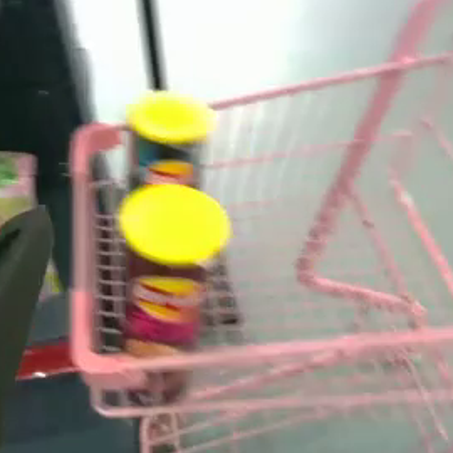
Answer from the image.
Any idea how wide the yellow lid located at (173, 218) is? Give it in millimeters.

70 millimeters

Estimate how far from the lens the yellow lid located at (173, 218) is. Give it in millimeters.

358 millimeters

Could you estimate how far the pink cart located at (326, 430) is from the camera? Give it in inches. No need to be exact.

41 inches

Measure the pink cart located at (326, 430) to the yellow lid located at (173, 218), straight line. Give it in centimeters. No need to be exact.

81 centimeters

